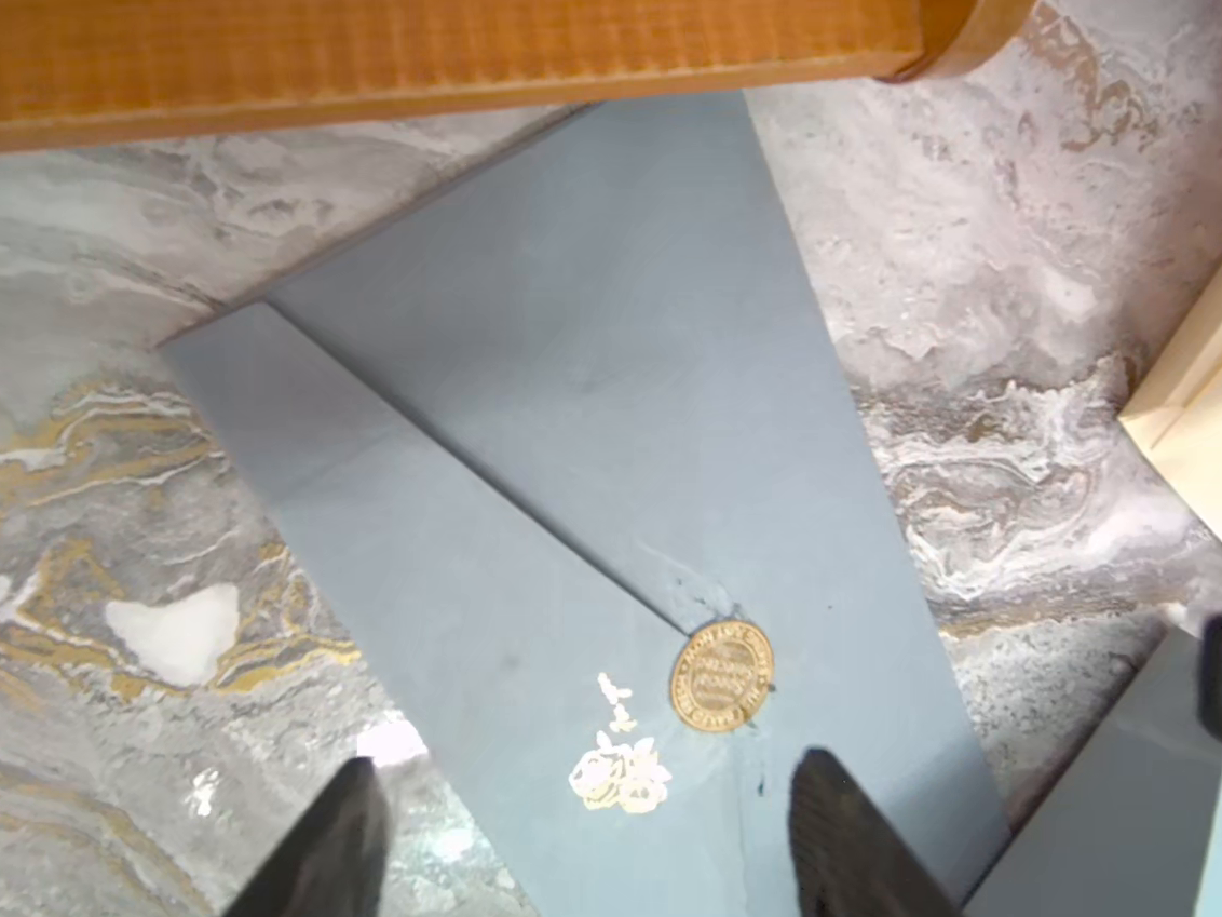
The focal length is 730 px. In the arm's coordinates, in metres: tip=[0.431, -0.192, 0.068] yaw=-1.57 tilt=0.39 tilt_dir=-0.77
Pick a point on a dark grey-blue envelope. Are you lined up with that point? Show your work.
Dark grey-blue envelope: at (573, 466)
Going straight down, the gripper lands at: (518, 594)
Offset right in the picture ≈ 0.011 m
Offset up in the picture ≈ 0.024 m
Picture right, in the arm's axes = (cos(yaw), sin(yaw)) = (cos(-1.57), sin(-1.57)) = (0.001, -1.000)
Picture up, in the arm's axes = (-sin(yaw), cos(yaw)) = (1.000, 0.001)
Move = offset right * picture right + offset up * picture up = 0.011 * (0.001, -1.000) + 0.024 * (1.000, 0.001) = (0.024, -0.011) m
New position = tip + move = (0.431, -0.192) + (0.024, -0.011) = (0.455, -0.203) m
Distance to move = sqrt(0.024^2 + (-0.011)^2) = 0.026 m
Lined up (within 0.02 m)? 0.026 >= 0.02, so no
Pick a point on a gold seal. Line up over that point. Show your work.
Gold seal: at (727, 675)
Going straight down, the gripper lands at: (518, 594)
Offset right in the picture ≈ 0.047 m
Offset up in the picture ≈ -0.026 m
Picture right, in the arm's axes = (cos(yaw), sin(yaw)) = (cos(-1.57), sin(-1.57)) = (0.001, -1.000)
Picture up, in the arm's axes = (-sin(yaw), cos(yaw)) = (1.000, 0.001)
Move = offset right * picture right + offset up * picture up = 0.047 * (0.001, -1.000) + (-0.026) * (1.000, 0.001) = (-0.026, -0.047) m
New position = tip + move = (0.431, -0.192) + (-0.026, -0.047) = (0.405, -0.239) m
Distance to move = sqrt((-0.026)^2 + (-0.047)^2) = 0.054 m
Already lined up (within 0.02 m)? 0.054 >= 0.02, so no
